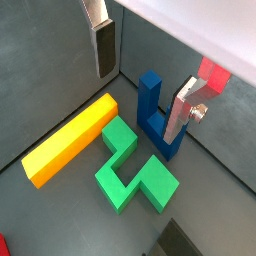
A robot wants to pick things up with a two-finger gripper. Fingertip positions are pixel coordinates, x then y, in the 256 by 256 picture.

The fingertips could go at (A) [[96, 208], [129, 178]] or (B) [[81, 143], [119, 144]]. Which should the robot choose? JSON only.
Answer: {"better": "A", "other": "finger_hits_object"}

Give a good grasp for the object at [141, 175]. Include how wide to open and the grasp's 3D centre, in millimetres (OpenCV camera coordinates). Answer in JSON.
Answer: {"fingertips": [[101, 203], [122, 179]], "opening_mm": 50, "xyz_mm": [-23, 84, 285]}

